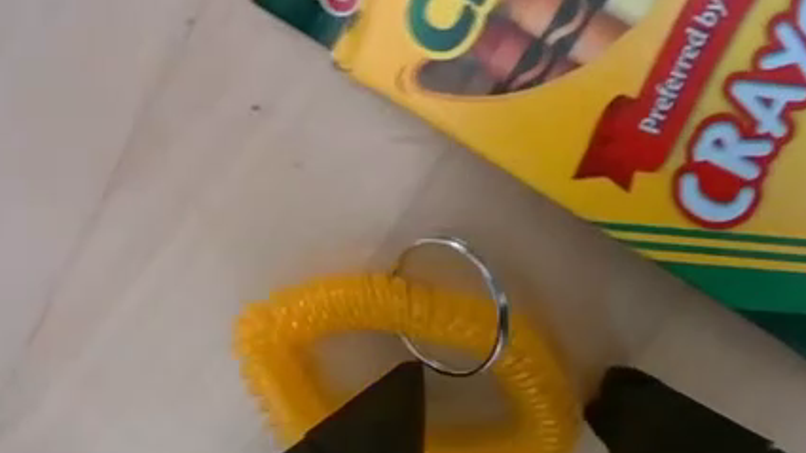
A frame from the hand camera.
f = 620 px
Pointing the fingers straight at the crayon box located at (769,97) calls for a shift of 0.033 m to the right and 0.051 m up.
